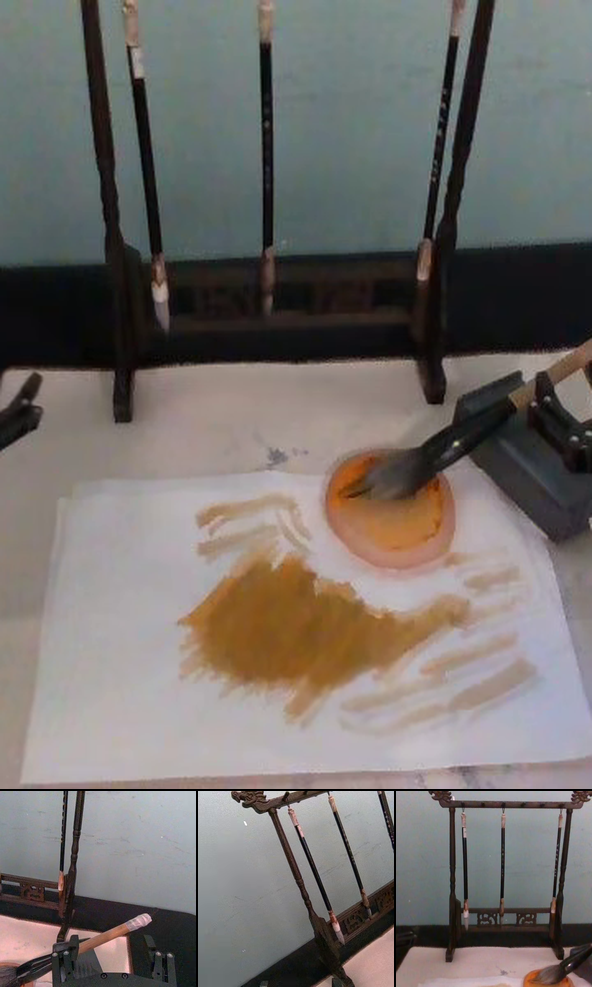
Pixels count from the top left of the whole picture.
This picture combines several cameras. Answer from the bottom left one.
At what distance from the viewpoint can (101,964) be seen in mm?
281

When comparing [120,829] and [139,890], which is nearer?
[120,829]

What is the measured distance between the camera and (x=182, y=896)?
1.544 feet

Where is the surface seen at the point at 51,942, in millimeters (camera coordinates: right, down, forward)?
(-91, 104, 316)

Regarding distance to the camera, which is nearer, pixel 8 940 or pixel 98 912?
pixel 8 940

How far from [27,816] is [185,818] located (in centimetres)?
39.7

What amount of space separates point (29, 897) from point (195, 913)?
1.570 feet

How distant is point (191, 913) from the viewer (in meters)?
0.472

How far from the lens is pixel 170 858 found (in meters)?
0.427

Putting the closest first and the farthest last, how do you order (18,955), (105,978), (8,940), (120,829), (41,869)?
1. (105,978)
2. (18,955)
3. (8,940)
4. (120,829)
5. (41,869)

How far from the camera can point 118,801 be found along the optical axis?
381 mm

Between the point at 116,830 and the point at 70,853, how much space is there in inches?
5.49

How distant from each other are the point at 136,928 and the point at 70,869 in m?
0.155

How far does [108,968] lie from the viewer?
0.901ft

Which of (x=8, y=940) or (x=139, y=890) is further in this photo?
(x=139, y=890)

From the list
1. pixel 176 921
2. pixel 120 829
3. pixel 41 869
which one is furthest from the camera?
pixel 41 869

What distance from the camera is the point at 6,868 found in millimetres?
486

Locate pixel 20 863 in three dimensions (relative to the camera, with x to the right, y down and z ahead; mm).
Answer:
(-225, -74, 474)

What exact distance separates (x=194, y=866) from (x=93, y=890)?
11.42 inches

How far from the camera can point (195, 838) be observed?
398 millimetres

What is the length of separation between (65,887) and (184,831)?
0.327 metres

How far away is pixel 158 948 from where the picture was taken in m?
0.337

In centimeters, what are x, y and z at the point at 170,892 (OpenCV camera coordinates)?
(21.5, 1.0, 46.8)
